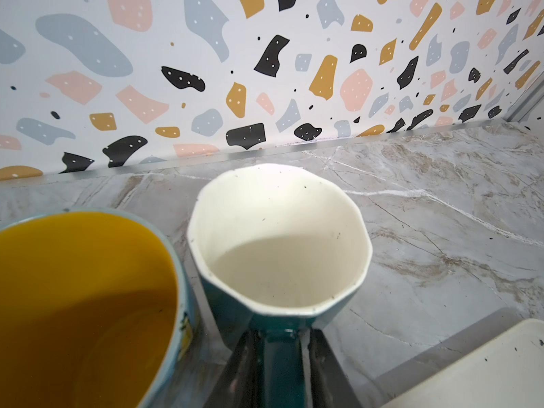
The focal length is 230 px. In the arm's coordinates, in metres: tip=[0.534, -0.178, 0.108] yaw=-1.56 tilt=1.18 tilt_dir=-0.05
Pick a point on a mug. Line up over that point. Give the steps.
Mug: pixel (79, 306)
Going straight down, the gripper lands at: (282, 347)
Gap right in the picture ~ -0.107 m
Gap up in the picture ~ 0.024 m
Picture right, in the arm's axes = (cos(yaw), sin(yaw)) = (cos(-1.56), sin(-1.56)) = (0.011, -1.000)
Picture up, in the arm's axes = (-sin(yaw), cos(yaw)) = (1.000, 0.011)
Move = gap right * picture right + gap up * picture up = -0.107 * (0.011, -1.000) + 0.024 * (1.000, 0.011) = (0.023, 0.107) m
Goal = tip + move = (0.534, -0.178) + (0.023, 0.107) = (0.557, -0.071) m
Length of the move = sqrt(0.023**2 + 0.107**2) = 0.109 m
Already lined up (within 0.02 m)? 0.109 >= 0.02, so no
